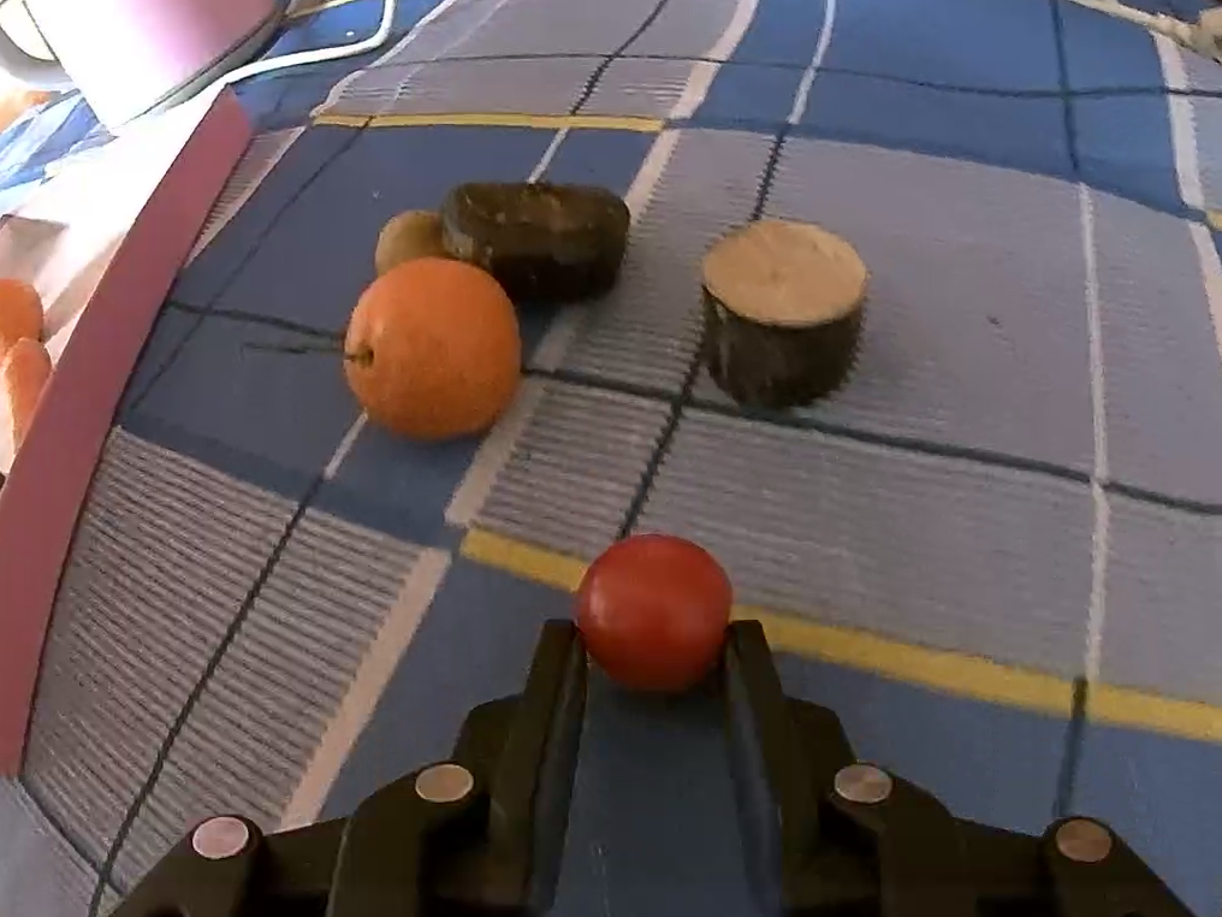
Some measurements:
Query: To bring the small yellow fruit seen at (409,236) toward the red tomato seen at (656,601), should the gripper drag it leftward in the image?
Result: No.
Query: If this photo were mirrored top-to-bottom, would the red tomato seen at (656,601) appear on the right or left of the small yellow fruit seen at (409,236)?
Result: Right.
